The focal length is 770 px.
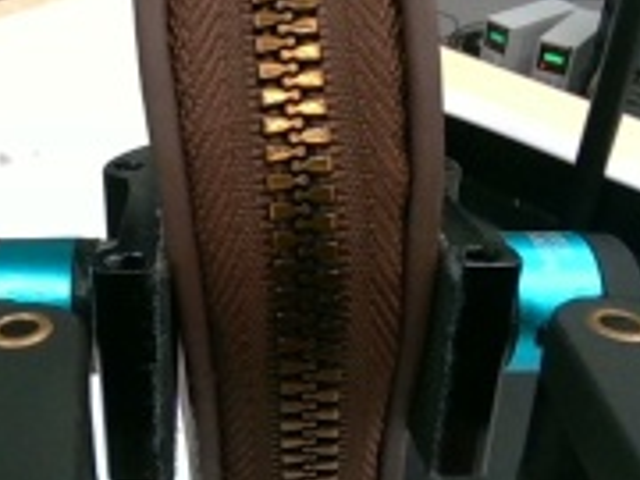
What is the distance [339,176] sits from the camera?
82 millimetres

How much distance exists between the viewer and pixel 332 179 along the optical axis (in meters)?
0.082

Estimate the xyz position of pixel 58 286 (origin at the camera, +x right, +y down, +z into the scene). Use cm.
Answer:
(-2.9, 0.5, 8.3)

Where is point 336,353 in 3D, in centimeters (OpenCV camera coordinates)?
(0.1, 1.3, 8.9)

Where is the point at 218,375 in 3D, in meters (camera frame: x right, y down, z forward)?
(-0.012, 0.016, 0.088)

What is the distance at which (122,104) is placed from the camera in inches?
17.30

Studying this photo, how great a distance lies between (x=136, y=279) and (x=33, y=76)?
431mm

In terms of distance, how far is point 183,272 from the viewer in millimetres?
84

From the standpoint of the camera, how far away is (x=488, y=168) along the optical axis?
1.165 feet

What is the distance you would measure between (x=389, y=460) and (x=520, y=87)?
1.363ft

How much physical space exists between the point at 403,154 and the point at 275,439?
3.7 centimetres

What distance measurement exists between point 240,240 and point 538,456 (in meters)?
0.039

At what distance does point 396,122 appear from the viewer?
0.276ft

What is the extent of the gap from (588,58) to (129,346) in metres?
1.686

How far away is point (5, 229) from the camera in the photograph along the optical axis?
342 millimetres

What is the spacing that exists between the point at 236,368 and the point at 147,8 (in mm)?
41

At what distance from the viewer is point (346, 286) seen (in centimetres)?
8.6

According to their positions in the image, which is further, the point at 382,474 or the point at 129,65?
the point at 129,65

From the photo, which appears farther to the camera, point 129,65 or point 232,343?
point 129,65

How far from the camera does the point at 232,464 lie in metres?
0.093

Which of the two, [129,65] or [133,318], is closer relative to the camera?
[133,318]
